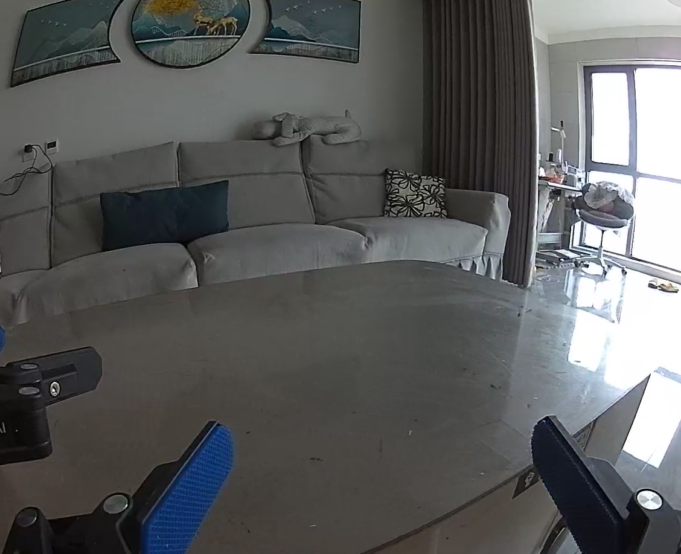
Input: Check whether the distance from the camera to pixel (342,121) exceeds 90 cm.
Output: yes
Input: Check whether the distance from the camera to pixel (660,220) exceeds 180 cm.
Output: yes
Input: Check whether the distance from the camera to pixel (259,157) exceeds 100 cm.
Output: yes
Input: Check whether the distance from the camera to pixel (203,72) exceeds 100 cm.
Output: yes
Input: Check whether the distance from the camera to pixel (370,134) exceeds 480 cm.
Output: no
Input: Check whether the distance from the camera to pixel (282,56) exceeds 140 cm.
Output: yes
